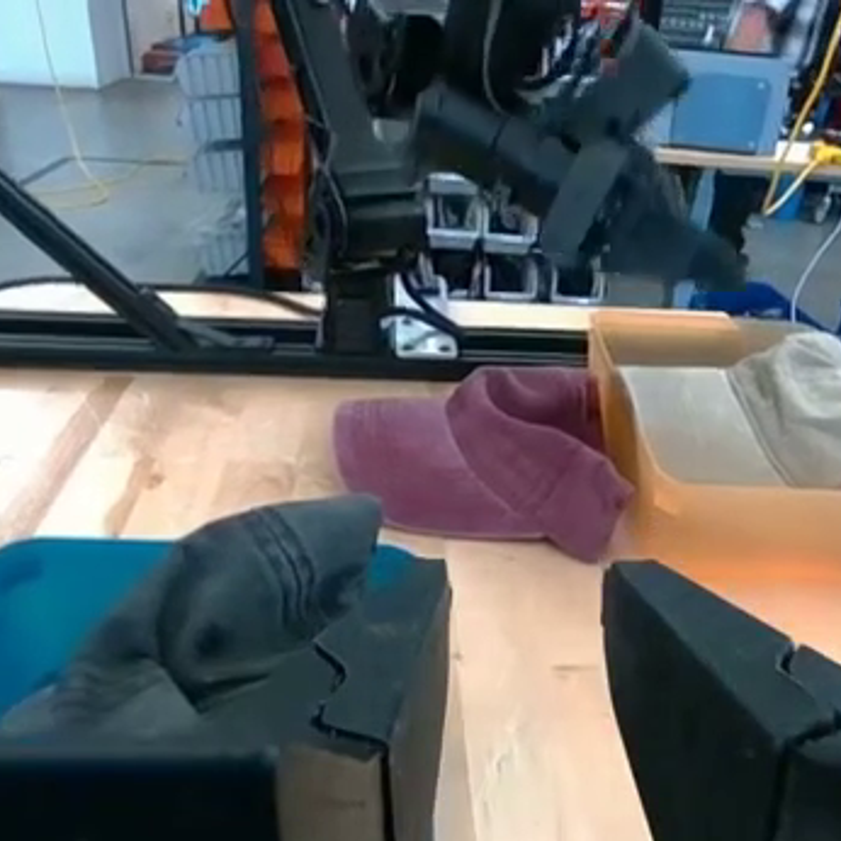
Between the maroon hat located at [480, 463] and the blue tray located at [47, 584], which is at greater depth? the maroon hat
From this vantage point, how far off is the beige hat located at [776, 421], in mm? 495 mm
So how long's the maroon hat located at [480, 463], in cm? 17.5 cm
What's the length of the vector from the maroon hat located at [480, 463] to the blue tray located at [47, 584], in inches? 9.5 in
